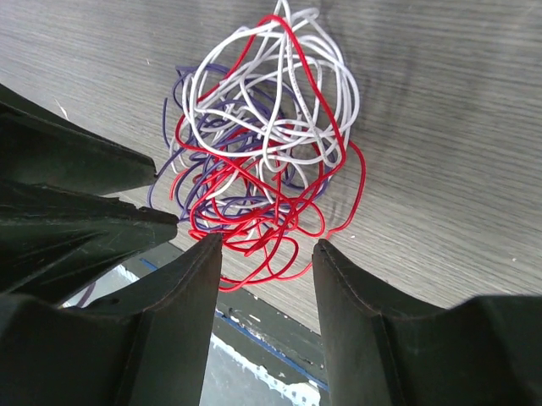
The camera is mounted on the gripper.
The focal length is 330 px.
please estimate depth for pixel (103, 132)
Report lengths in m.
approx. 0.303m
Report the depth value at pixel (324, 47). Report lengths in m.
approx. 0.136m
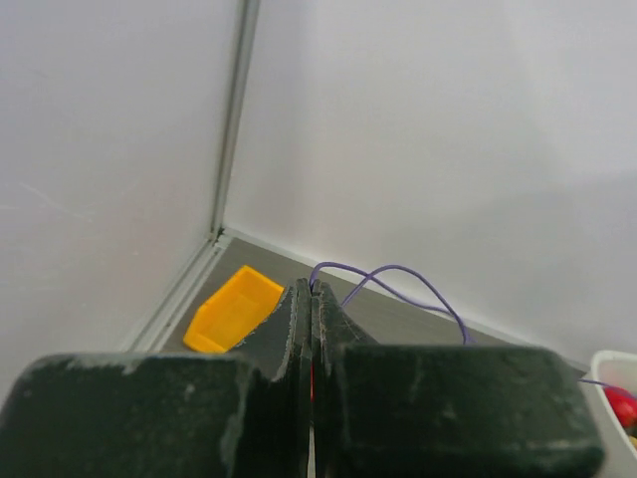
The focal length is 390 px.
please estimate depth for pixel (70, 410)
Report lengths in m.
approx. 0.031m
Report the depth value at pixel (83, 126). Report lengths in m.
approx. 0.386m
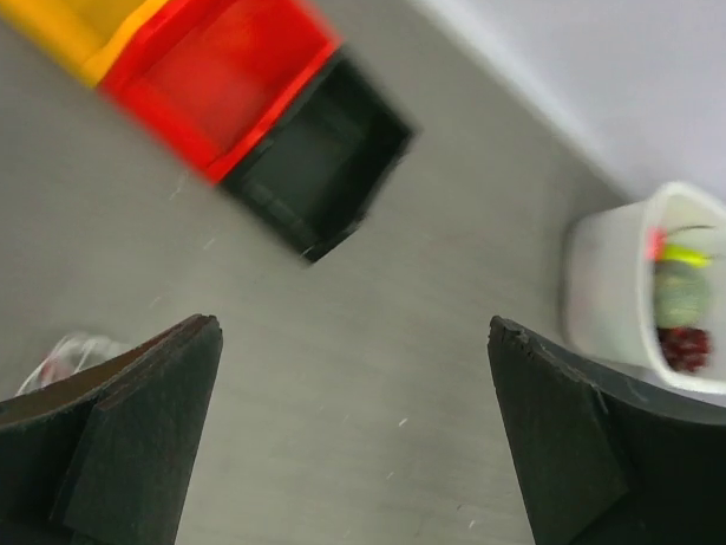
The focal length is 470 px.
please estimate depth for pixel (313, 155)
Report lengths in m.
approx. 0.504m
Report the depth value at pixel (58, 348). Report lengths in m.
approx. 0.376m
